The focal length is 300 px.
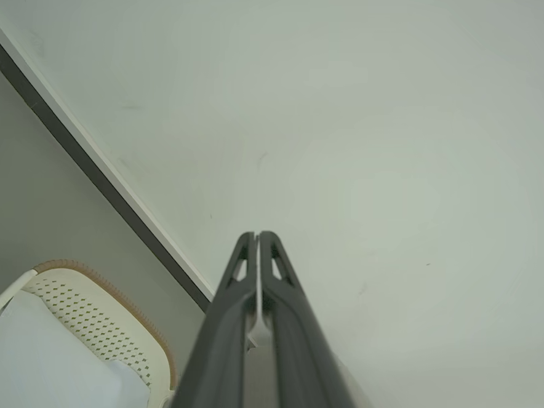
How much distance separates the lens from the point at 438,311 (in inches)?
31.19

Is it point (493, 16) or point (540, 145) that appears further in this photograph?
point (540, 145)

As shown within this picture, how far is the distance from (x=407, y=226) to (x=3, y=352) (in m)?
0.720

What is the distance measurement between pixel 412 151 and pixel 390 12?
24.0 centimetres

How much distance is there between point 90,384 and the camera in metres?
0.425

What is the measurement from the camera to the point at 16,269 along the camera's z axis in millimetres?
444

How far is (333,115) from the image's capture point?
22.22 inches

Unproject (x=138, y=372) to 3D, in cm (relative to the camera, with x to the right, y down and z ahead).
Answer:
(-23.0, 29.1, 48.4)

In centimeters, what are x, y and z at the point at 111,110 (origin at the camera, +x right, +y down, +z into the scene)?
(-31.8, -18.6, 57.5)

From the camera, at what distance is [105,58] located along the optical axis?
528mm

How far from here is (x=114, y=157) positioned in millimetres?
626

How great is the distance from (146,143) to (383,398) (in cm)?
109.5

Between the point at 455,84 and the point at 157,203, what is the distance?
626mm

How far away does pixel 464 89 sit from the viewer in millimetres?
534

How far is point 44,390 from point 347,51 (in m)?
0.674

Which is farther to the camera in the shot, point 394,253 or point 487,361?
point 487,361

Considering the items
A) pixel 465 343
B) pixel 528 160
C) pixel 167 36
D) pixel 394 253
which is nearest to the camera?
pixel 167 36

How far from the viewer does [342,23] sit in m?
0.494

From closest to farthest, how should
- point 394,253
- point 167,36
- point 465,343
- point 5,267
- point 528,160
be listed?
1. point 5,267
2. point 167,36
3. point 528,160
4. point 394,253
5. point 465,343

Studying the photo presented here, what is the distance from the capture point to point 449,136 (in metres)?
0.575

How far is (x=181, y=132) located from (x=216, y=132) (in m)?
0.071

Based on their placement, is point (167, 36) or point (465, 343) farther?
point (465, 343)

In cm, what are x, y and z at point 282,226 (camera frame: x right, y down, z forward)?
(2.2, 5.1, 68.8)
